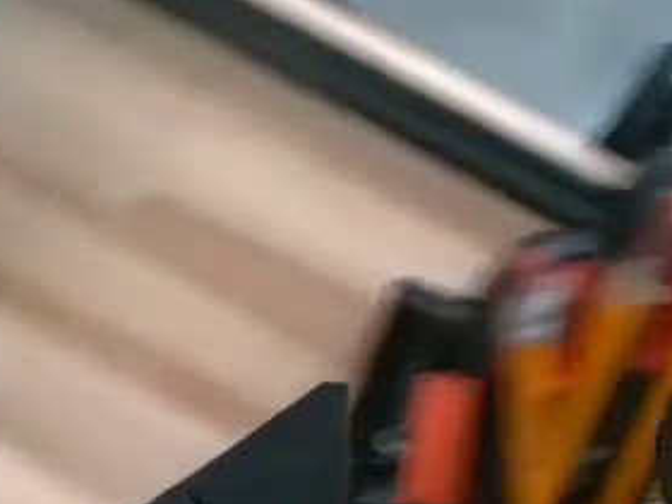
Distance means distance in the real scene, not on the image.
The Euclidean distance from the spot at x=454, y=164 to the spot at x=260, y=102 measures 8.7 centimetres.
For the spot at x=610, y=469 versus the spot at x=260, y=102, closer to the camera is the spot at x=610, y=469.
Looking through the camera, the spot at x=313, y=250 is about 32.0 centimetres away.
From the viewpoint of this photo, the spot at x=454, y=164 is 32.1 centimetres away.
